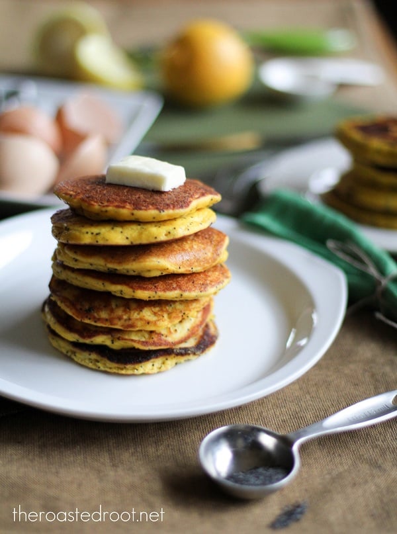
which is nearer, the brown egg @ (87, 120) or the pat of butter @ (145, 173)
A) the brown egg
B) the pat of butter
B
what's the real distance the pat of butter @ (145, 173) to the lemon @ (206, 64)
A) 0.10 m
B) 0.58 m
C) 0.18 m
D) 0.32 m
D
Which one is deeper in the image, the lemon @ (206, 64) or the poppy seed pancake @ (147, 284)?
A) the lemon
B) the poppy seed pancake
A
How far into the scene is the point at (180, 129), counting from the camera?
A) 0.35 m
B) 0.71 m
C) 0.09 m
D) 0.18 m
B
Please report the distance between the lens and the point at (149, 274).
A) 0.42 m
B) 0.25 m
A
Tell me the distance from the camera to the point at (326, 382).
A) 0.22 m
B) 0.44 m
B
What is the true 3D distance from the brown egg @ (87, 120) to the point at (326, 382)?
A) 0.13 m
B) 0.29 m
B
